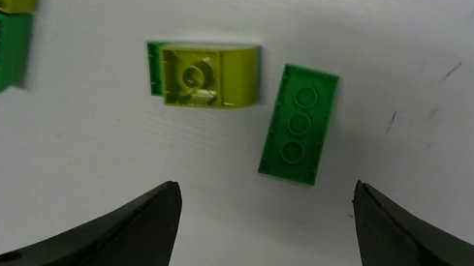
If a sheet slid horizontally across the camera's lens and covered the green lego @ <299, 123> before the green brick @ <2, 35>, which side did it come in from, left or right?
(A) left (B) right
(B) right

Pick true or false: the green lego @ <299, 123> is to the right of the green brick @ <2, 35>.
(A) false (B) true
(B) true

